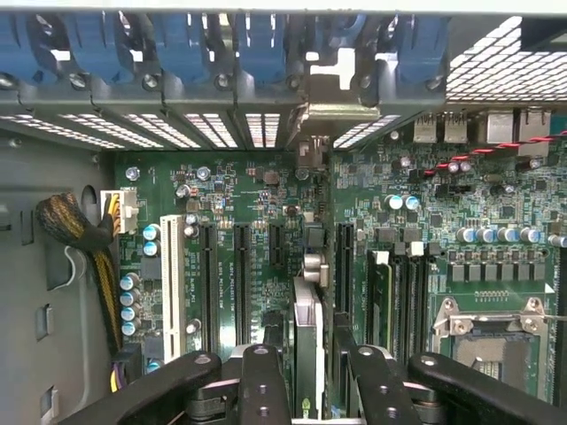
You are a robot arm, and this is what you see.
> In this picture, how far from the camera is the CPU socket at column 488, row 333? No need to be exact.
approx. 22 cm
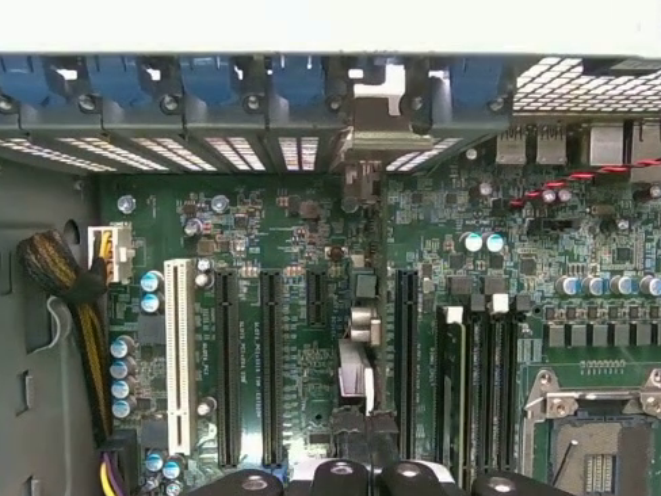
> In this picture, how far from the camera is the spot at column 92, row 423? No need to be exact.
approx. 24 cm
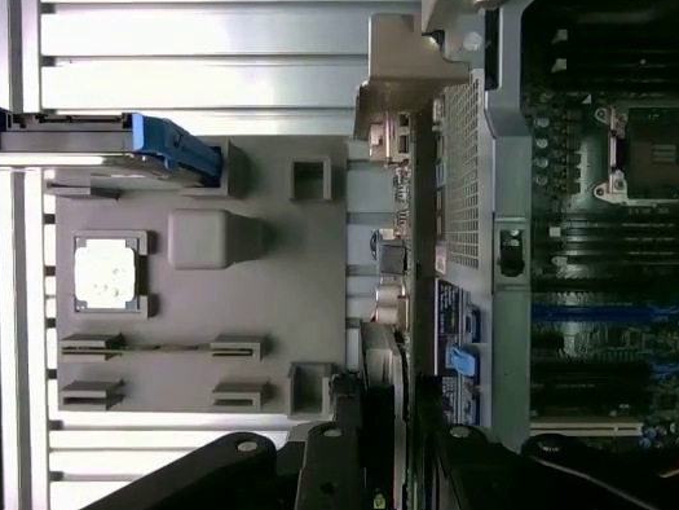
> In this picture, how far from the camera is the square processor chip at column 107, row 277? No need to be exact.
approx. 37 cm
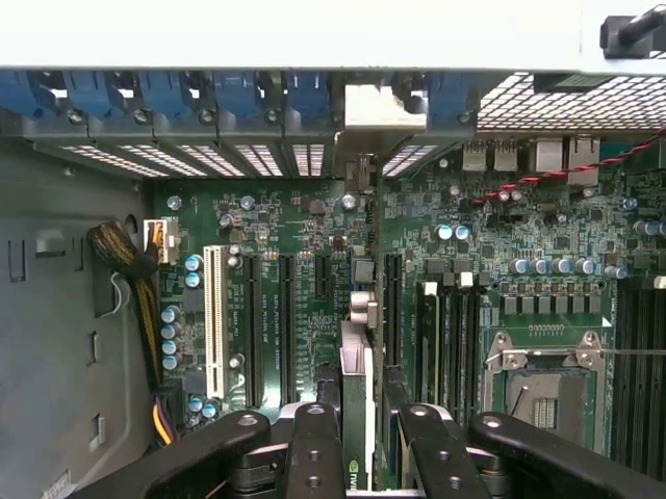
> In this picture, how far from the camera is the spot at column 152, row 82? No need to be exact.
approx. 11 cm
